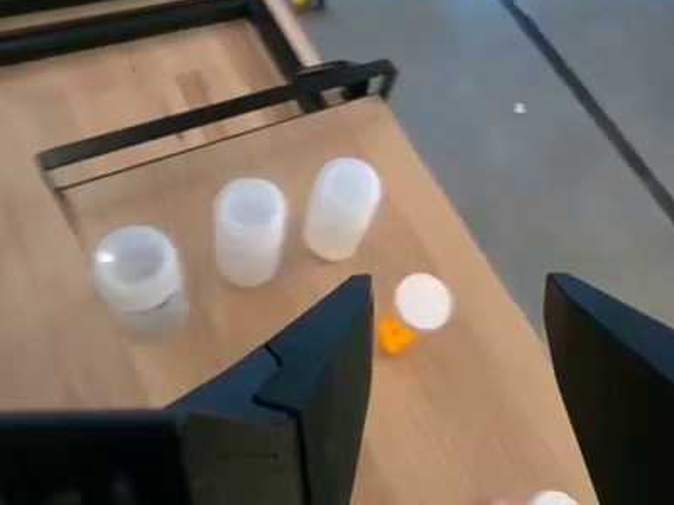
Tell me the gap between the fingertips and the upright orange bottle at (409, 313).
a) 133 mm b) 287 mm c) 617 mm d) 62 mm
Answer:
a
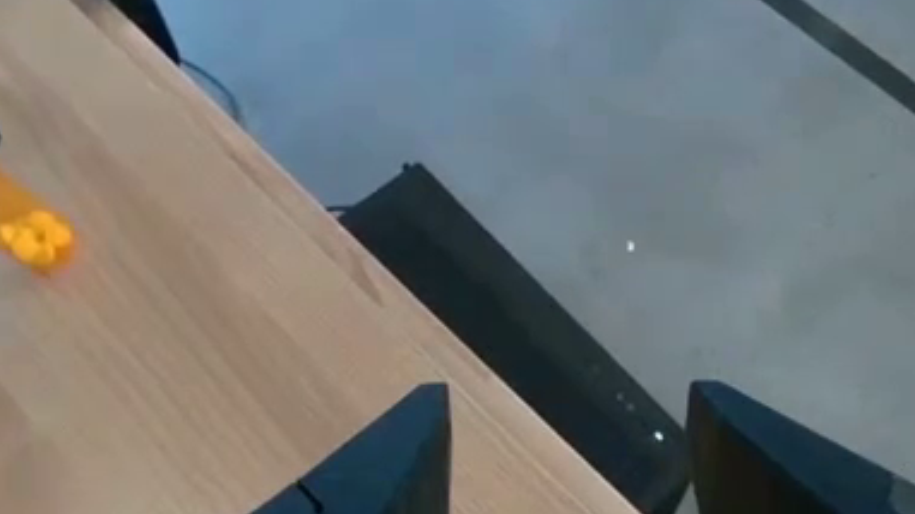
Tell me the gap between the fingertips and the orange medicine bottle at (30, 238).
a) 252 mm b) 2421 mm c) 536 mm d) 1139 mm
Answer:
a
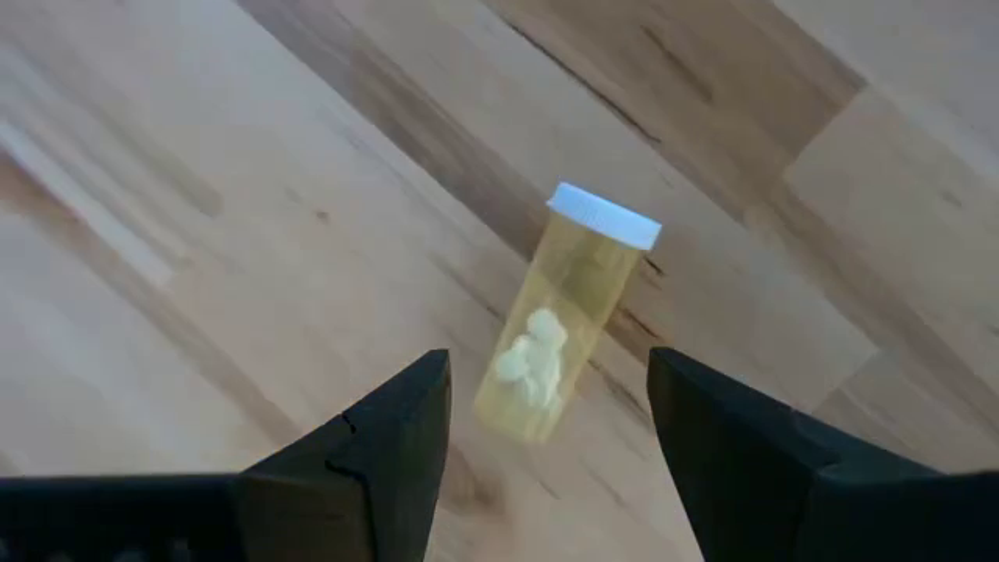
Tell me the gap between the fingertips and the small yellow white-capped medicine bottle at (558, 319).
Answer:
29 mm
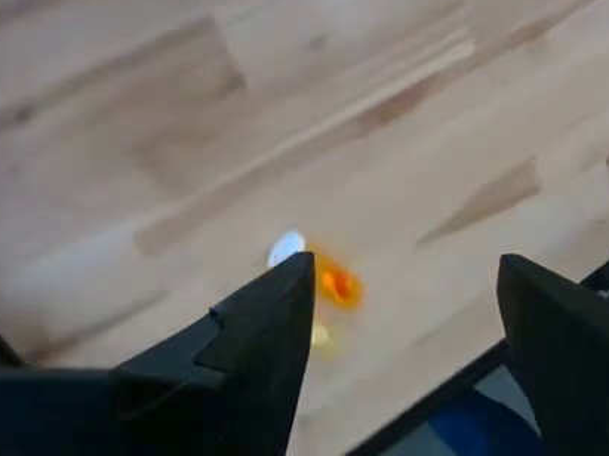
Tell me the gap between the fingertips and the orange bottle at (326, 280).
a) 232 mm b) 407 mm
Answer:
a
